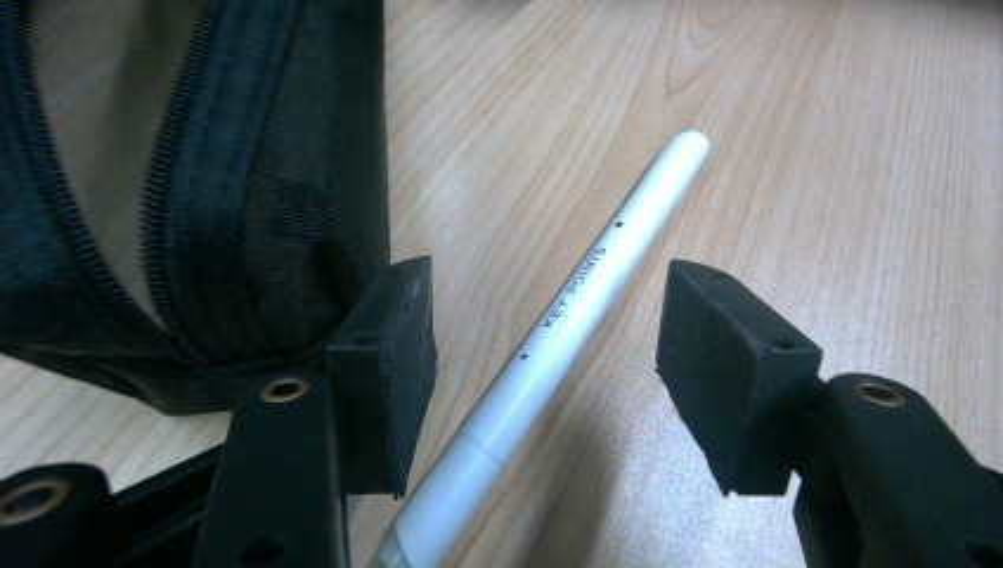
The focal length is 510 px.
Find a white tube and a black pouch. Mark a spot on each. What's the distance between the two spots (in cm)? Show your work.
White tube: pixel (441, 507), depth ~ 10.4 cm
Black pouch: pixel (206, 159), depth ~ 7.7 cm
Gap in the image plane ~ 7.2 cm
Depth gap = 10.4 - 7.7 = 2.7 cm
Straight-line distance = sqrt(gap in the image plane**2 + depth gap**2) = sqrt(7.2**2 + 2.7**2) = 7.7 cm
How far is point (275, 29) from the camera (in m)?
0.09
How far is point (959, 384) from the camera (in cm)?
13.0
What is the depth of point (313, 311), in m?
0.09
